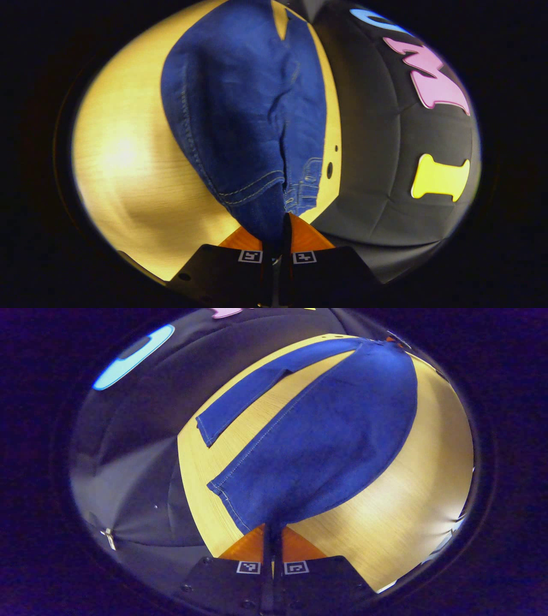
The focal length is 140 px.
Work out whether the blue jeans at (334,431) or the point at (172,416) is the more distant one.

the point at (172,416)

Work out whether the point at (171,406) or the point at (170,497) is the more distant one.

the point at (170,497)

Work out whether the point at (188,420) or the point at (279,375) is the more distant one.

the point at (188,420)

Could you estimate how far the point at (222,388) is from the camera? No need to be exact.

approximately 0.37 meters

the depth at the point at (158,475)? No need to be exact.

approximately 0.38 meters

